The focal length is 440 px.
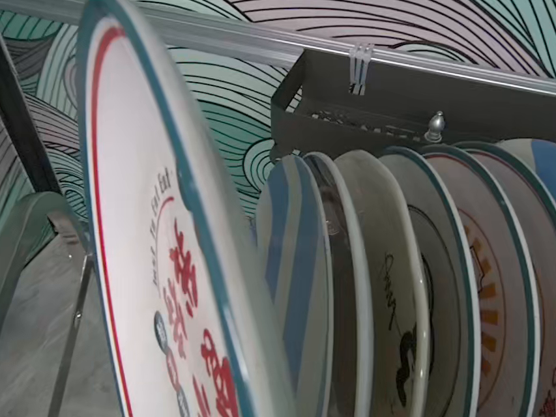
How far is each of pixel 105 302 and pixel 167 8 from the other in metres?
0.427

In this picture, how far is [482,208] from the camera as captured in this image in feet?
0.696

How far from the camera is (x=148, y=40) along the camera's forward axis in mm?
92

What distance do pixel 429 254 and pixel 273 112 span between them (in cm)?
23.1

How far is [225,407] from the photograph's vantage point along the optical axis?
0.139 m

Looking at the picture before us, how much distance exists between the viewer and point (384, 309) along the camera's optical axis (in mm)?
193

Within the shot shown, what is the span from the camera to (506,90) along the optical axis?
0.426 m

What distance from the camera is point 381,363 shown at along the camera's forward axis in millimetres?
191

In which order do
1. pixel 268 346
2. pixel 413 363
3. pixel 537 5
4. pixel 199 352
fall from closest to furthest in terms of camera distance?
pixel 268 346 < pixel 199 352 < pixel 413 363 < pixel 537 5

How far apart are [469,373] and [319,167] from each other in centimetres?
11.5

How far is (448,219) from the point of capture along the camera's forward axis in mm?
195

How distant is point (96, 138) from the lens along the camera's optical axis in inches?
7.08

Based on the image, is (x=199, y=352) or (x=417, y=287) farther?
(x=417, y=287)

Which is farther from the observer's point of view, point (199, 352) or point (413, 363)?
point (413, 363)

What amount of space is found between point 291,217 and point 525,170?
121 mm

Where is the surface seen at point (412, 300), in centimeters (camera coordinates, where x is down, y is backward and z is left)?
(3.6, -18.1, -5.7)

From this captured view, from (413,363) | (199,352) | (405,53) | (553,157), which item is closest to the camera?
(199,352)

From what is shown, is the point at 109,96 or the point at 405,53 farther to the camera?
the point at 405,53

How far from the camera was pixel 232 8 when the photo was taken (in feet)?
1.698

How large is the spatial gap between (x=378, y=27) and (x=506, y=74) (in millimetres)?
138

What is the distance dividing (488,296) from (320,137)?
0.737 feet

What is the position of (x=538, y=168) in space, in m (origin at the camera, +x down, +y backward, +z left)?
(-0.021, -0.247, -0.150)

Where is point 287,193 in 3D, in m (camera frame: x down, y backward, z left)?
(-0.007, -0.253, -0.007)
